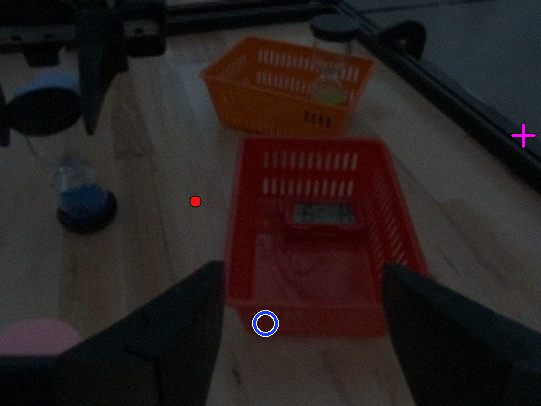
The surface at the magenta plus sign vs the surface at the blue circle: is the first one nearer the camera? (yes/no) no
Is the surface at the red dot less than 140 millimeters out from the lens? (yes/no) no
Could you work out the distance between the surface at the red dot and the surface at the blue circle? 142 millimeters
